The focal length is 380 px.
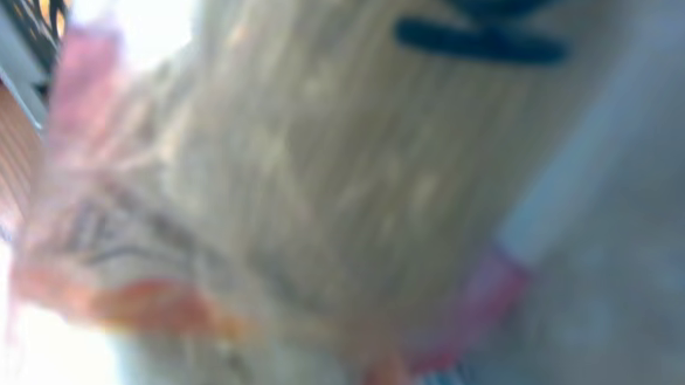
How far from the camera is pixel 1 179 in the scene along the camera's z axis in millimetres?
359

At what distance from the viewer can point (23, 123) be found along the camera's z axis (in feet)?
1.225

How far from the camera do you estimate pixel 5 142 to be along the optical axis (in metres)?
0.364

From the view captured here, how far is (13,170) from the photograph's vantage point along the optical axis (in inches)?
14.29

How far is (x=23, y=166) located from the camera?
36.6 cm

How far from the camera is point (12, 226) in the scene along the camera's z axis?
356 mm

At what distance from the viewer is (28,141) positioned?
0.371 m
